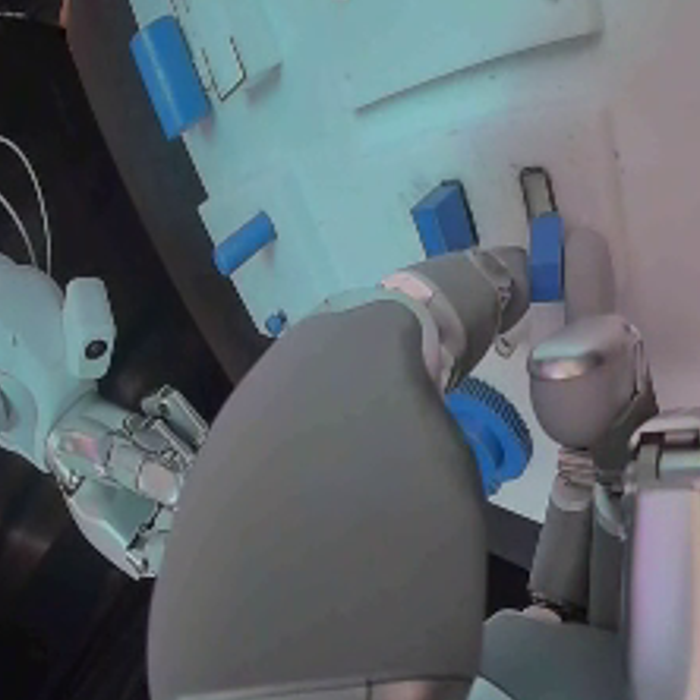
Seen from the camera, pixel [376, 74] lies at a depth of 16 centimetres.
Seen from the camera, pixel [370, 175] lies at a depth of 20 centimetres.
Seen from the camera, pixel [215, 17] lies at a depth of 20 centimetres.
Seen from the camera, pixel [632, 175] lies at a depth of 11 centimetres.
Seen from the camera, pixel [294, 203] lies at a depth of 26 centimetres.
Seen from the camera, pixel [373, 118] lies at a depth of 18 centimetres.
